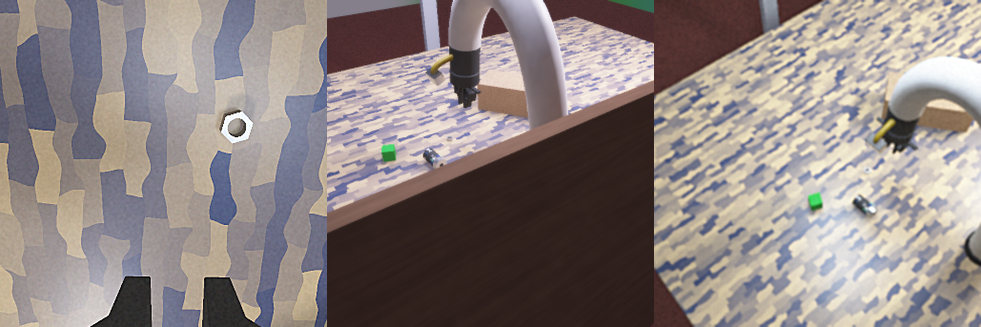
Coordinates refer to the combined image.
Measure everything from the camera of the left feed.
Weighing the spot at 220,42 against the spot at 273,294 for camera distance, the nearer is the spot at 220,42.
In this image, the depth of the spot at 245,67 is roughly 20cm.
The scene depth at the nut at pixel 242,132 is 20cm.
The vector from the nut at pixel 242,132 to the spot at 82,148 has a length of 10cm.
Between the spot at 164,86 and the spot at 14,321, the greater distance from the camera belongs to the spot at 14,321.
The spot at 82,148 has a depth from the camera of 21cm.
The estimated distance from the spot at 245,67 to the spot at 14,321 is 24cm.
